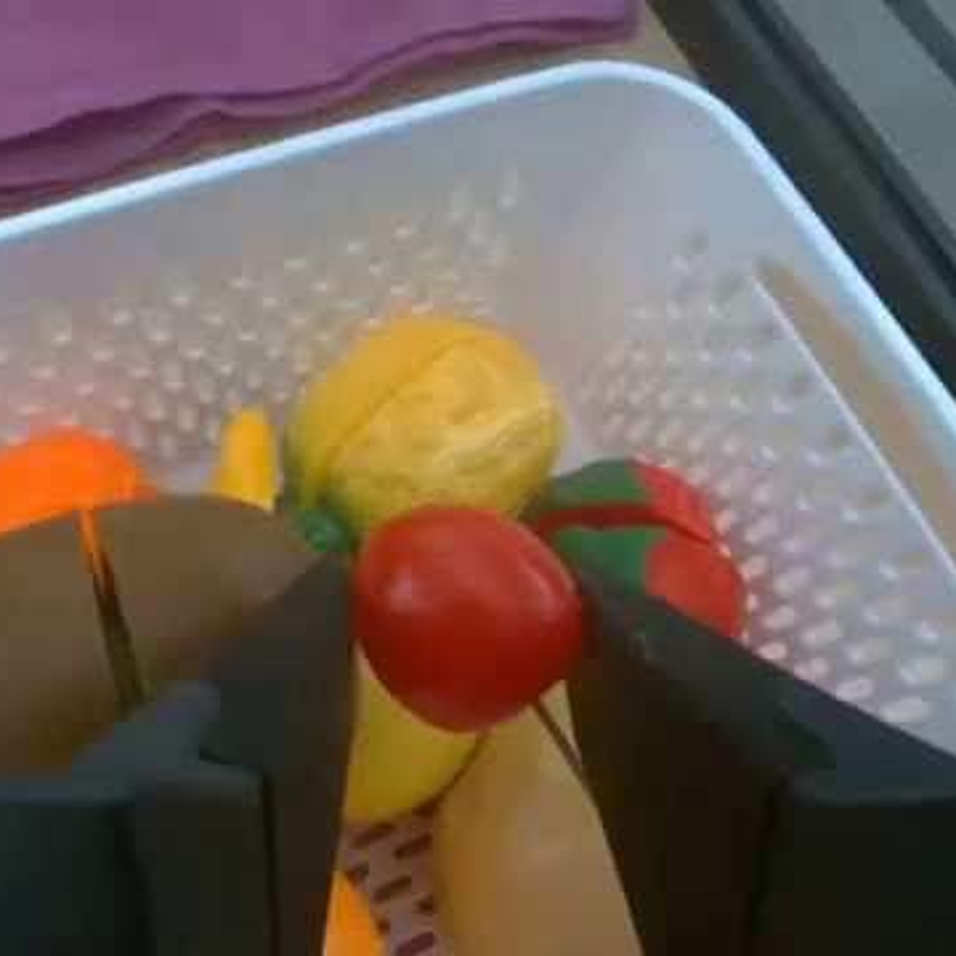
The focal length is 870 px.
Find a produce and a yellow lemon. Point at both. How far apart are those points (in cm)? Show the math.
Produce: pixel (466, 606), depth ≈ 9.3 cm
Yellow lemon: pixel (407, 755), depth ≈ 15.3 cm
Offset across the image ≈ 3.6 cm
Depth offset = 15.3 - 9.3 = 6.0 cm
Straight-line distance = sqrt(offset across the image^2 + depth offset^2) = sqrt(3.6^2 + 6.0^2) = 7.0 cm
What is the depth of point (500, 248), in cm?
17.9
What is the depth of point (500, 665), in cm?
9.3
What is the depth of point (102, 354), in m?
0.16
